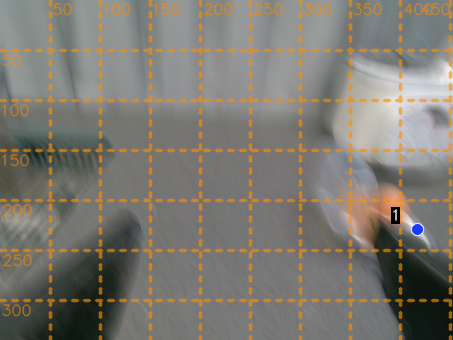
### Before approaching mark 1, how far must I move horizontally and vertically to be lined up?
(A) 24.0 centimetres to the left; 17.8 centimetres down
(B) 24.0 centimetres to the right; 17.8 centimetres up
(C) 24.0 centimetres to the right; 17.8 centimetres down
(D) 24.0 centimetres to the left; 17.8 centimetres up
C

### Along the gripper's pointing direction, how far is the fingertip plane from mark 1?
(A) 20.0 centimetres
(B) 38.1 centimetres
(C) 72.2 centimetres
A

